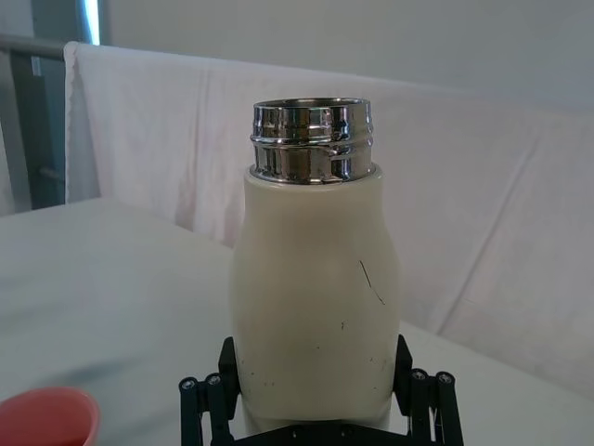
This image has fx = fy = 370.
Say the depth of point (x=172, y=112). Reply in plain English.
The distance between the lens and point (x=172, y=112) is 0.72 metres.
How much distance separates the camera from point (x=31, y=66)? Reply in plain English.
The camera depth at point (x=31, y=66) is 1.00 metres.
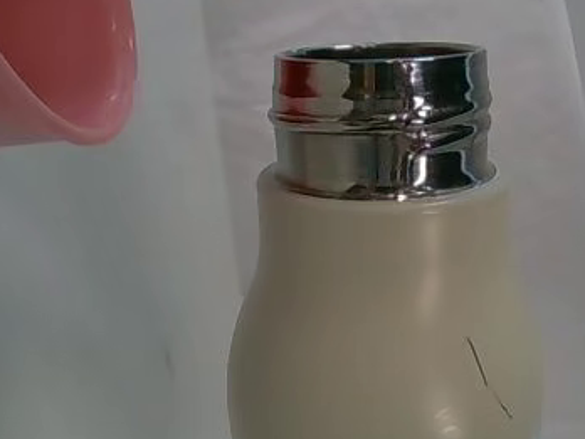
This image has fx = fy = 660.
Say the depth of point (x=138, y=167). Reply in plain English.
The distance between the lens and point (x=138, y=167) is 0.37 metres.
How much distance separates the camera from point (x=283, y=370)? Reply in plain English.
The camera depth at point (x=283, y=370) is 0.13 metres.
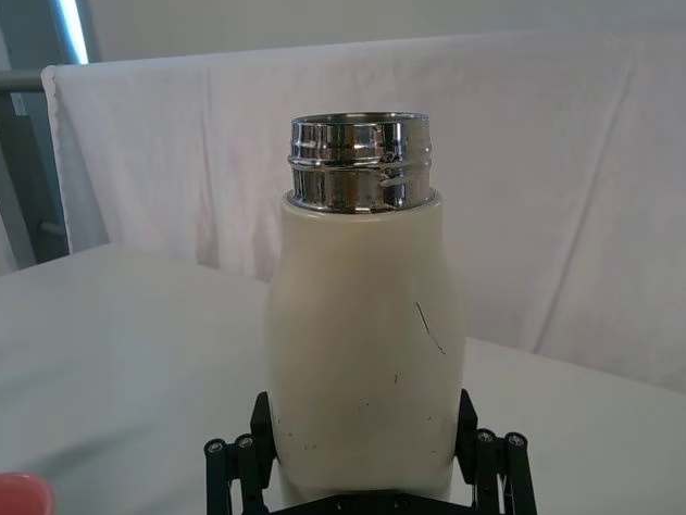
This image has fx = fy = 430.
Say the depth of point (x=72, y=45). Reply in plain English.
The distance between the lens and point (x=72, y=45) is 1.12 metres.
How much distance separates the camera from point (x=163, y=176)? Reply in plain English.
The camera depth at point (x=163, y=176) is 0.75 metres.
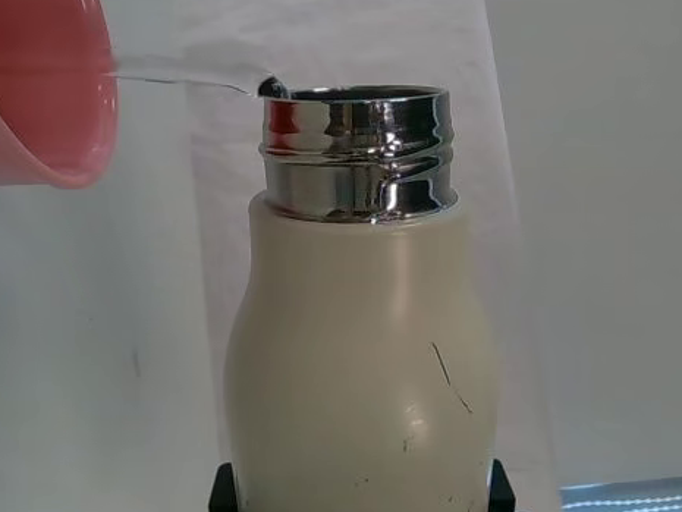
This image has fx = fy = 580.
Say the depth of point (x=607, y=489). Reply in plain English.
The distance between the lens and point (x=607, y=489) is 0.73 metres.
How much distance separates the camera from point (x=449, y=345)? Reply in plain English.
The camera depth at point (x=449, y=345) is 0.13 metres.
